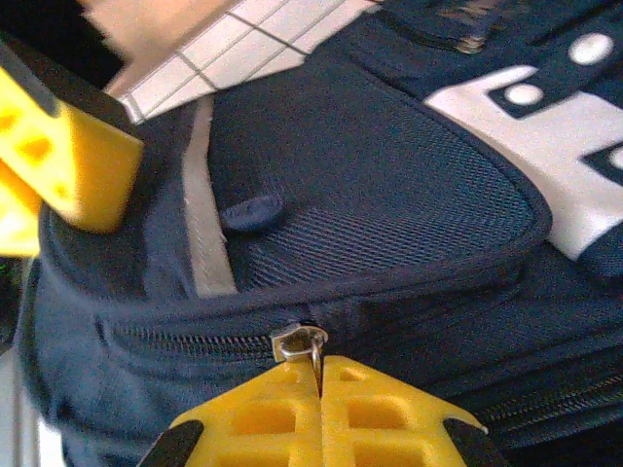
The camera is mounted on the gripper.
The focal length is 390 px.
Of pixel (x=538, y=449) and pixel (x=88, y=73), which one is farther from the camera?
pixel (x=88, y=73)
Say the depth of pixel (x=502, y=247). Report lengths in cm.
12.3 cm
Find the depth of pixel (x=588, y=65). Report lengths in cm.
17.2 cm
